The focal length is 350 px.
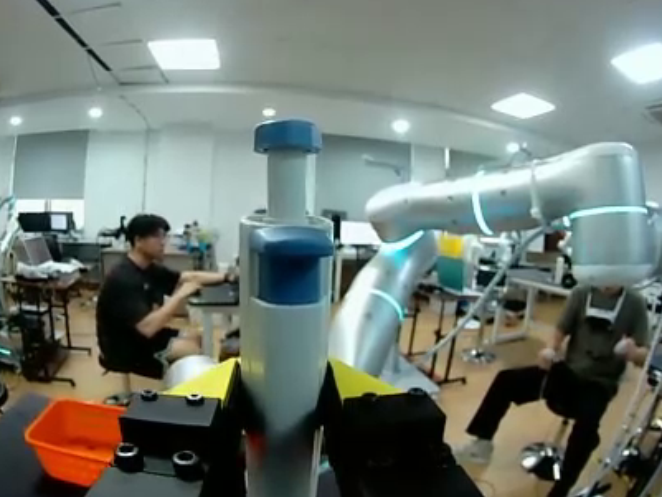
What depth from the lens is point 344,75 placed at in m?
3.25

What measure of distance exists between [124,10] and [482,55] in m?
2.86

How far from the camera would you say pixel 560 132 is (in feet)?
13.99

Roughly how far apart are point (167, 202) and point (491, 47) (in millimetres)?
4547

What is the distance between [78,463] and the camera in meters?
0.34

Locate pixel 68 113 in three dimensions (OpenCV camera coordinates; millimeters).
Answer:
(-3438, -1812, 3443)

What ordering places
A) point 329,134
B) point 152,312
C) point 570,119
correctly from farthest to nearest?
point 329,134 → point 570,119 → point 152,312

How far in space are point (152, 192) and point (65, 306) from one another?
9.307 ft

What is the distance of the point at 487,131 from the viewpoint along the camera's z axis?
459.1cm

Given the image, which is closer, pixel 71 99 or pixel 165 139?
pixel 71 99

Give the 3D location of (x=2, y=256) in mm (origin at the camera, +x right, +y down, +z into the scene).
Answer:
(-2634, 106, 1912)

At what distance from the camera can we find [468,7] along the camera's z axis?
183.1cm

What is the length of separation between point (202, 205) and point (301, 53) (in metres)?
2.85

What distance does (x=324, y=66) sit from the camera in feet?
10.05

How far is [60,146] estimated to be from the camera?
13.988ft

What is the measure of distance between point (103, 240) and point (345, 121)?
3.69 metres

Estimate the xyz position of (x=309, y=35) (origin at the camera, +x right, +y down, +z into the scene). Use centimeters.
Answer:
(-12.0, -169.8, 243.4)

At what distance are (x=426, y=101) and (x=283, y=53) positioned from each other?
1.93m

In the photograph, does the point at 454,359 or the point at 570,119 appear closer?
the point at 454,359

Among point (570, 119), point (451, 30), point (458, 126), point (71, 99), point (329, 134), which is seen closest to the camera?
point (451, 30)

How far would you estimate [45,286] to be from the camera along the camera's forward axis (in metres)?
1.61

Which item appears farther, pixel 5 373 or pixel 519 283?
pixel 519 283

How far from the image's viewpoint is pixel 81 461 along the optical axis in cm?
34.2
